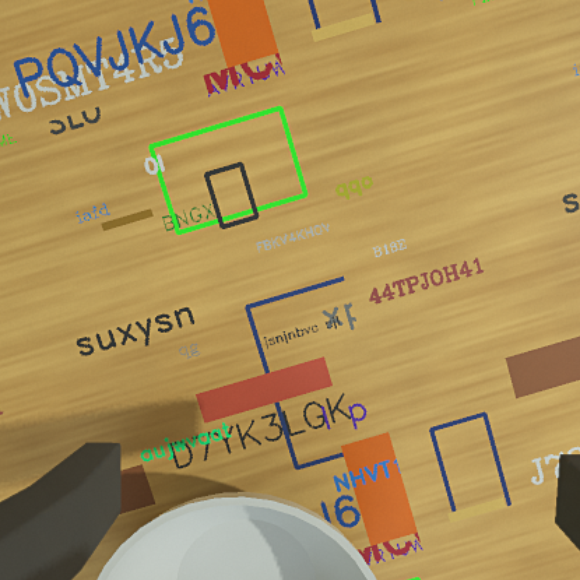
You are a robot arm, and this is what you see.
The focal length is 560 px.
the bowl at (236, 568) L-R distance from jaws (millimeters) = left: 38
forward reach from the gripper tips to the bowl at (236, 568) (millimeters) = 99
the surface at (106, 383) distance along gripper axis (millimeters) = 102
Up or down in image to aim the jaws at the bowl at (236, 568) = down
sideways offset of the surface at (106, 383) from fingertips (millimeters) = left: 92
